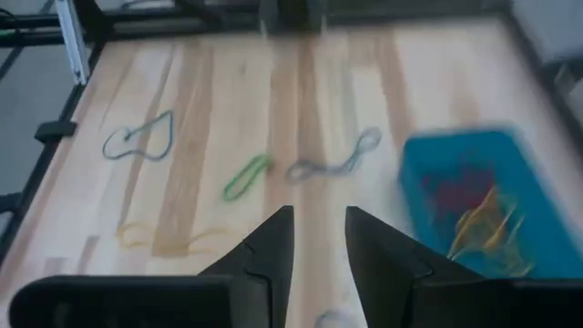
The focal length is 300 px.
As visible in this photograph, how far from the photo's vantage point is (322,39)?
52.1cm

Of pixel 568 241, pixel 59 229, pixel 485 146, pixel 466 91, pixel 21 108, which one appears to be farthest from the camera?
pixel 21 108

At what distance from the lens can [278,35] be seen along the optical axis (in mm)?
533

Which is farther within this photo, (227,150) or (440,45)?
(440,45)

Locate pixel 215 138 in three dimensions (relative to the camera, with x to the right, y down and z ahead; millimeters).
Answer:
(-112, -42, 432)

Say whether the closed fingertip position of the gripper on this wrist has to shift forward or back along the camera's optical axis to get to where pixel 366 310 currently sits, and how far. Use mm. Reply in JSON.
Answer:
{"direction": "back", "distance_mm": 24}

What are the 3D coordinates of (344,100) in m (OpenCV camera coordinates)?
(0.080, -0.100, 0.450)

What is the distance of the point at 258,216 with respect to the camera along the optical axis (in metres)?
0.368

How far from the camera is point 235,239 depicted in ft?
1.168

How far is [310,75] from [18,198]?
0.455 m

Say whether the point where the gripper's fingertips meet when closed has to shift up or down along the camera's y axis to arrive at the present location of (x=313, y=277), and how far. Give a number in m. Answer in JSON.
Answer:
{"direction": "down", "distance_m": 0.106}

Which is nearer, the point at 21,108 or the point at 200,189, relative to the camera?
the point at 200,189

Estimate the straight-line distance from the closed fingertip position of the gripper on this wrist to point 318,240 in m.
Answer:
0.250

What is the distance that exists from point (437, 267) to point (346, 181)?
324mm

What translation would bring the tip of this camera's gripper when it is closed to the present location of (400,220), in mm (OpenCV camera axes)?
(120, 47, 245)

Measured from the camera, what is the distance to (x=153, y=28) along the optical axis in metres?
0.546

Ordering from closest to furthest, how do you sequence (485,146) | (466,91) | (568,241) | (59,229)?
(568,241) < (485,146) < (59,229) < (466,91)

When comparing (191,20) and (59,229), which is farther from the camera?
(191,20)

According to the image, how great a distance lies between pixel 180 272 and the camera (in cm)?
34.1

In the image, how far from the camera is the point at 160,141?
434mm

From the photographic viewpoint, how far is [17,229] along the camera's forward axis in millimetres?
379

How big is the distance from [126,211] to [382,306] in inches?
15.39

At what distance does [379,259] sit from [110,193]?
1.375ft

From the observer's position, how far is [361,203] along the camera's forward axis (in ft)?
1.208

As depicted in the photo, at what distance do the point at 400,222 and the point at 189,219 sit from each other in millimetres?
261

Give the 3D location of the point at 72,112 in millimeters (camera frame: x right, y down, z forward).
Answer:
(-356, -87, 473)

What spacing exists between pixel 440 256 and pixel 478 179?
358 mm
